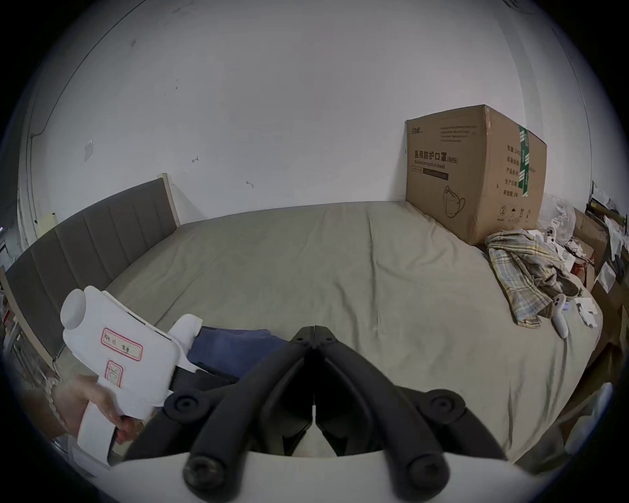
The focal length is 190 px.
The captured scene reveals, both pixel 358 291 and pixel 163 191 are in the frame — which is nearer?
pixel 358 291

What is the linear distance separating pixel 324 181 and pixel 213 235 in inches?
25.39

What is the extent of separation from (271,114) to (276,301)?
0.94 meters

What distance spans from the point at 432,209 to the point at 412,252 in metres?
0.42

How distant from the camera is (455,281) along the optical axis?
0.36 m

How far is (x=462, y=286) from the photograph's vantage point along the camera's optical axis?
0.34 m

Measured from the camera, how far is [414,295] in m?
0.35

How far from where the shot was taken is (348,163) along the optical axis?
0.94 meters

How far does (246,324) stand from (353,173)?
93.1 centimetres

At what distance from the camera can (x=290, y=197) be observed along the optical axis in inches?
40.47

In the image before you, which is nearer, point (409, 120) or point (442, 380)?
point (442, 380)

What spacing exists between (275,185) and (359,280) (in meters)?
0.80

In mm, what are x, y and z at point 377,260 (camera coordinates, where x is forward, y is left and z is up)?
(480, -168, -22)

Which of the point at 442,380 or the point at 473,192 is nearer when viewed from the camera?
the point at 442,380

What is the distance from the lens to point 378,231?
0.64 meters

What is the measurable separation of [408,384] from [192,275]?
0.59m

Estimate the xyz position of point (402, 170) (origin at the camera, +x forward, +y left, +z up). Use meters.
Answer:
(0.949, -0.520, 0.481)

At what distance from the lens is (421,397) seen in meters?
0.05

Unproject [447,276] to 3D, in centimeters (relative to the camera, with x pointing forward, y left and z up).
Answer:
(38.4, -33.0, -6.2)

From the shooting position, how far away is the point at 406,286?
37.5cm

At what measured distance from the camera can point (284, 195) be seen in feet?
3.35

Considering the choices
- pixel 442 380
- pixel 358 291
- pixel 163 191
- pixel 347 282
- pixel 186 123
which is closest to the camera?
pixel 442 380

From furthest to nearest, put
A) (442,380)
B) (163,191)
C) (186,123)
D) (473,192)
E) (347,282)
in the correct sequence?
1. (163,191)
2. (186,123)
3. (473,192)
4. (347,282)
5. (442,380)
